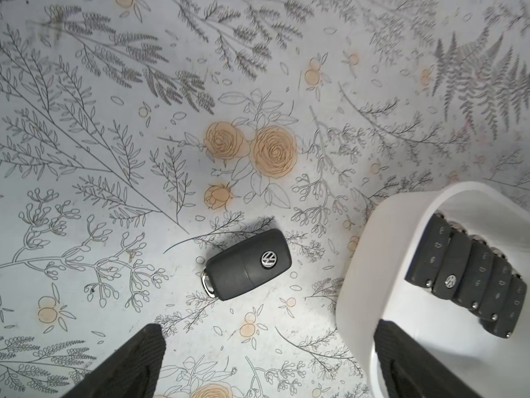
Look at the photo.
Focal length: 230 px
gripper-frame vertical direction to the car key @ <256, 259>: down
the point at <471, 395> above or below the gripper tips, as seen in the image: below
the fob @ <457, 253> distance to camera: 8.6 inches
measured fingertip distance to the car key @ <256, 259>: 3.0 inches
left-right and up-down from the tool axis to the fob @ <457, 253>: right: 7.3 inches, down: 2.0 inches
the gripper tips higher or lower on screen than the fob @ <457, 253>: lower
